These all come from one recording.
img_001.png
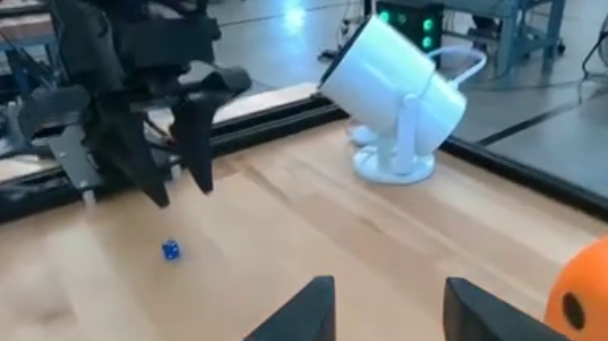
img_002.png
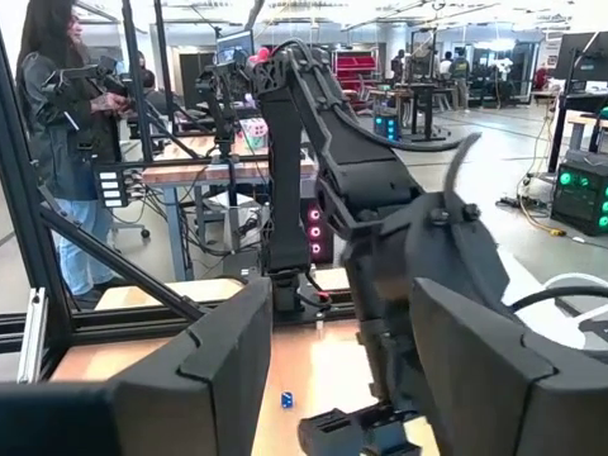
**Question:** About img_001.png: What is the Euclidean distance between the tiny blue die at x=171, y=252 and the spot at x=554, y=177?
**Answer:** ~43.3 cm

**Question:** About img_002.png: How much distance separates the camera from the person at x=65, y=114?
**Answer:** ~172.2 cm

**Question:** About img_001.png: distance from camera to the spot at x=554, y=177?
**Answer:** ~57.6 cm

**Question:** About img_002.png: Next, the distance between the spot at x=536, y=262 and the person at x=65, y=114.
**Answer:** ~284.5 cm

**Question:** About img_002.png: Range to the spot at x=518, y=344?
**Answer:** ~7.0 cm

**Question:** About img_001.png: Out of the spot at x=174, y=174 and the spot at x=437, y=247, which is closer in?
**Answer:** The spot at x=437, y=247

